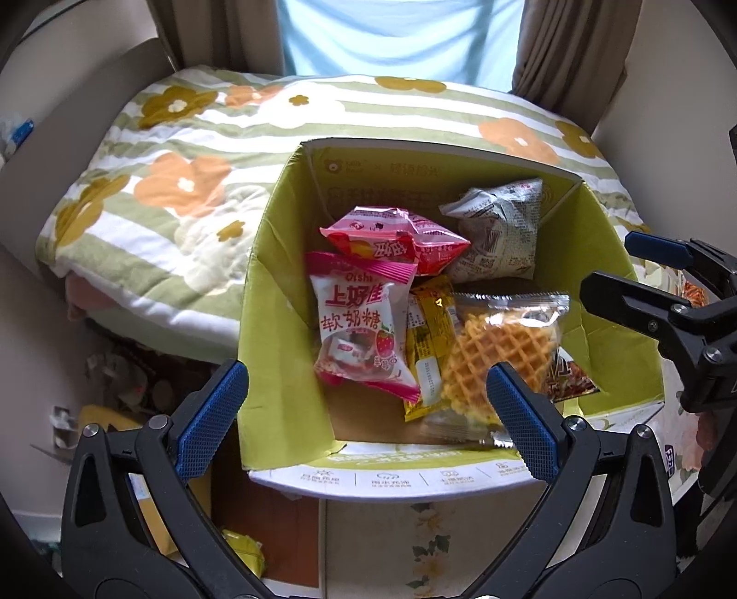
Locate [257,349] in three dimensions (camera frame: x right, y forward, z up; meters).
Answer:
(-0.060, 0.144, -0.037)

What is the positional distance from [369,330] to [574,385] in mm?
189

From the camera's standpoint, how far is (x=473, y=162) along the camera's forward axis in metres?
0.238

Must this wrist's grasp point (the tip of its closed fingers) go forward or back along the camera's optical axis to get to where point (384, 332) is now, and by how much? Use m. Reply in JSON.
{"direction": "forward", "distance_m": 0.076}

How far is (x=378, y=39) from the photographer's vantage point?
0.958 metres

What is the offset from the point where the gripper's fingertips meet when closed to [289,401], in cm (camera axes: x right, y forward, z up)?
(-4.8, 2.8, -3.8)

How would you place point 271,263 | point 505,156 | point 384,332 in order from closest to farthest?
point 271,263 < point 384,332 < point 505,156

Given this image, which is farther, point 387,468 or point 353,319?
point 353,319

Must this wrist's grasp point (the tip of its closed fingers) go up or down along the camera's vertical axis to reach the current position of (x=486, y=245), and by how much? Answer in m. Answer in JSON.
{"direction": "up", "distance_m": 0.066}

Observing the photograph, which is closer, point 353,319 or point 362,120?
point 353,319

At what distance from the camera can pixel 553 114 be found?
2.994 feet

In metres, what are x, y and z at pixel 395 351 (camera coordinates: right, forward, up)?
(0.020, 0.205, -0.052)

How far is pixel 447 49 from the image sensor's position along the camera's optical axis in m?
0.975

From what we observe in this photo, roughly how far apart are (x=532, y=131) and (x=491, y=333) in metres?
0.973

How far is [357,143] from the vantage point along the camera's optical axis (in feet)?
0.751

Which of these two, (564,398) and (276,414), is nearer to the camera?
(276,414)

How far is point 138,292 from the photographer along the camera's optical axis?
41.7 centimetres

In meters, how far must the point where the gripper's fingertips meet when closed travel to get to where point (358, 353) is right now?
0.087

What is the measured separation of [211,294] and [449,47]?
140.6cm

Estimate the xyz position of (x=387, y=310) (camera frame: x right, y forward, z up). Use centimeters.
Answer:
(1.4, 20.8, -2.2)

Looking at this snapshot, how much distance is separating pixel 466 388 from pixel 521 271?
0.471ft

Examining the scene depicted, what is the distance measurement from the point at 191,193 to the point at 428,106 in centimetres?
76.9

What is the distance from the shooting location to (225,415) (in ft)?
0.275

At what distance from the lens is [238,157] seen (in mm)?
665

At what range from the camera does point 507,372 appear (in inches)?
3.75

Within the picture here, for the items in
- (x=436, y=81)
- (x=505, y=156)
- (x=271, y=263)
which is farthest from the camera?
(x=436, y=81)

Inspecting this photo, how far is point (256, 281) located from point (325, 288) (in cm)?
8.1
